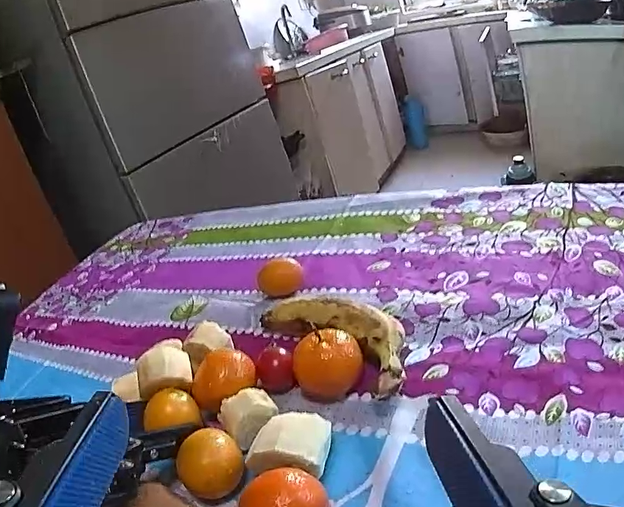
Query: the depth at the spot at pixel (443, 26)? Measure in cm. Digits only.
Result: 249.7
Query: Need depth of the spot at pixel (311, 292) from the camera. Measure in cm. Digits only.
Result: 37.8
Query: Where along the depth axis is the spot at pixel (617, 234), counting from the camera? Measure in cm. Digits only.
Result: 32.1
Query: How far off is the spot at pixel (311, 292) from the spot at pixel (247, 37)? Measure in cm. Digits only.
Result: 220.0
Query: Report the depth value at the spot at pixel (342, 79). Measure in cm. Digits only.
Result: 190.3
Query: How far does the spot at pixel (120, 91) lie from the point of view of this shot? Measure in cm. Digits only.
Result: 88.4
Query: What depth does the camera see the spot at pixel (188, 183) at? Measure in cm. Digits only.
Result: 105.5
